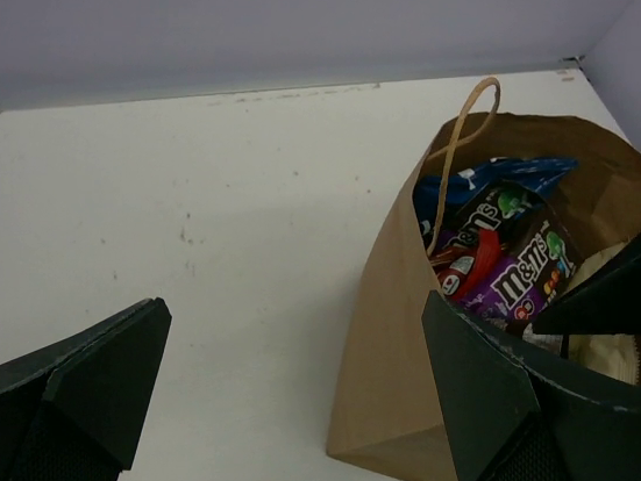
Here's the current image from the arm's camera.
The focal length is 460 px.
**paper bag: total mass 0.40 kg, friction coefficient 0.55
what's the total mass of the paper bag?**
0.40 kg

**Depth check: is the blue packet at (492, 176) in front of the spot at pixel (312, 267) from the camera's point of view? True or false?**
True.

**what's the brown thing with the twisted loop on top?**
a paper bag with a handle

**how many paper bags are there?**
there is one paper bag.

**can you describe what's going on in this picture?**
a brown paper bag full of colourful snack packets stands on a scuffed white surface. dark gripper fingers come in from the lower edges, with one on either side of the bag's near edge. the wall behind is plain and the lighting is a bit dim.

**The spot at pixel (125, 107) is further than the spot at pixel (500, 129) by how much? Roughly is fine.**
0.28 meters.

